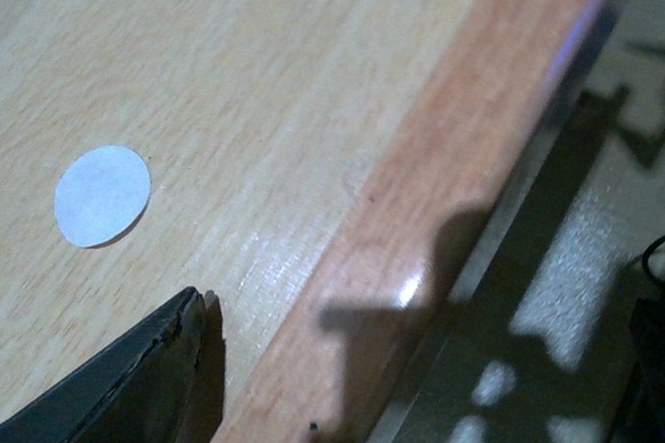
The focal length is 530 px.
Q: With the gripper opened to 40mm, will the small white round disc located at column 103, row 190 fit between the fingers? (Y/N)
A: Y
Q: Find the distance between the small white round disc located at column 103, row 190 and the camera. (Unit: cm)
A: That's 12.2cm.
